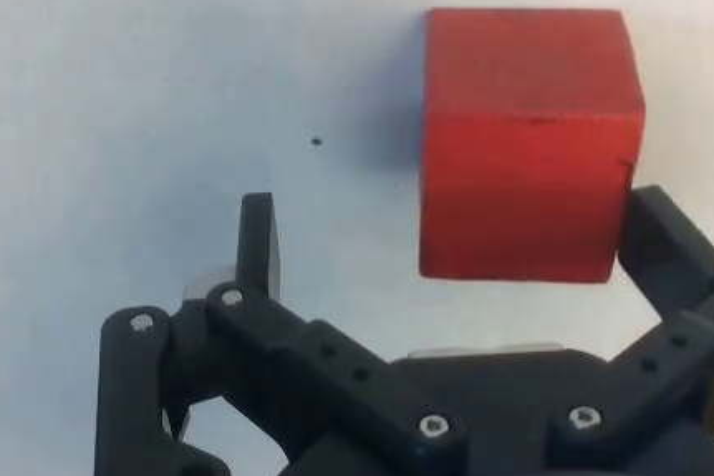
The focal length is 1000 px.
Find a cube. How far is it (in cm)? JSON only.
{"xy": [527, 143], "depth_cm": 20.9}
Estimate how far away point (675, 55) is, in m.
0.261
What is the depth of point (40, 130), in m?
0.293
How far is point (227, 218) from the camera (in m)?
0.310
